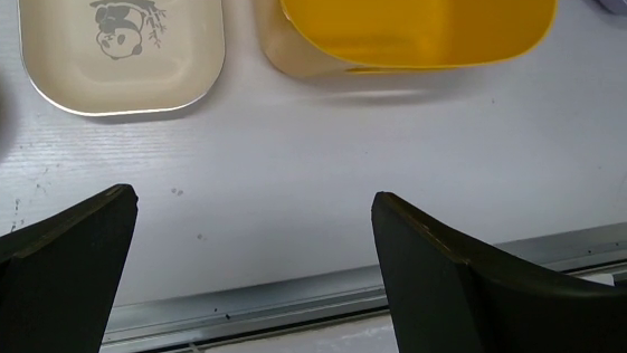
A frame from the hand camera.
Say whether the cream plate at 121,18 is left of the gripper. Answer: yes
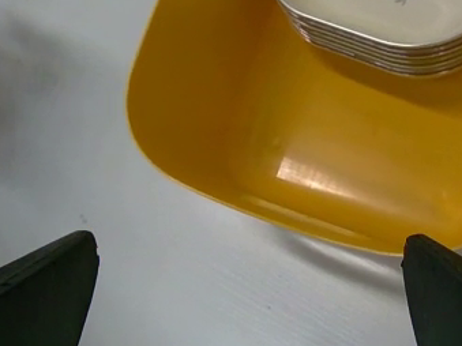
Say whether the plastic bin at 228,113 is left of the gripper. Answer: yes
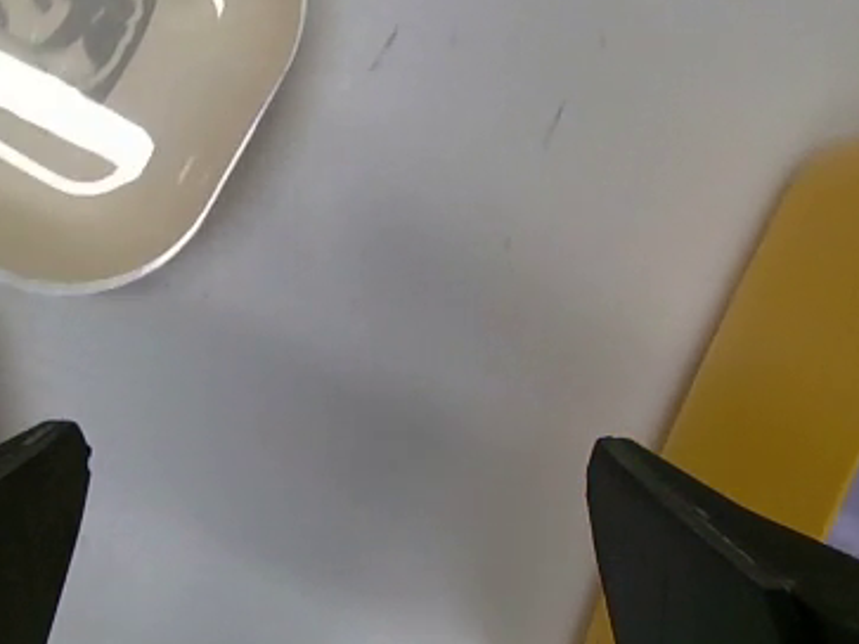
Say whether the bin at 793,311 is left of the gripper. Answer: no
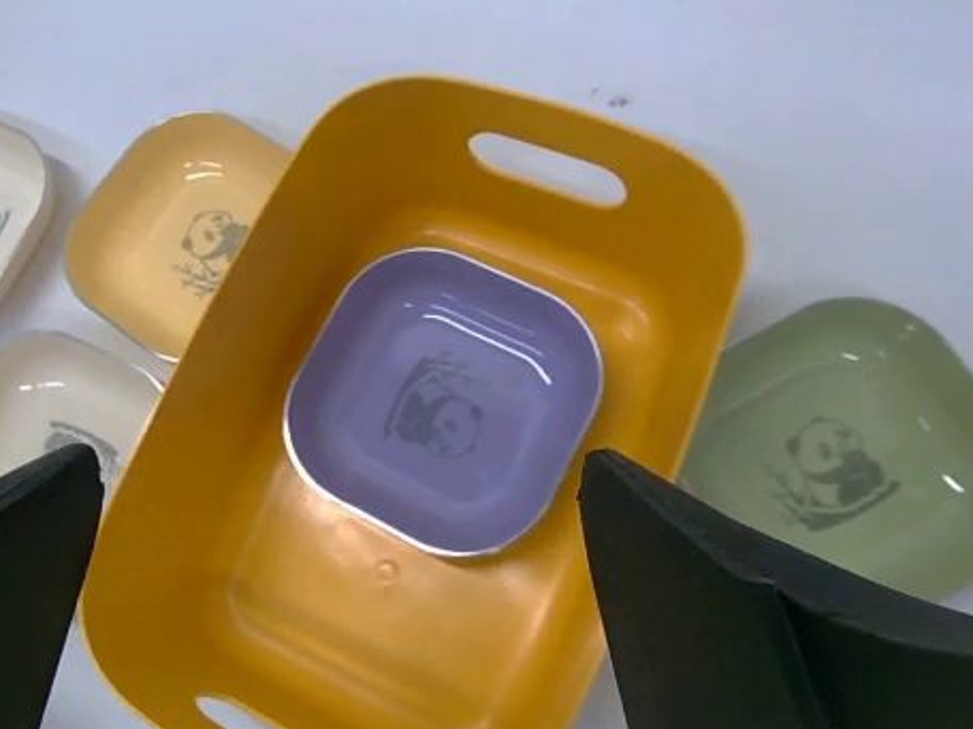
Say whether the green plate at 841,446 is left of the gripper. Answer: no
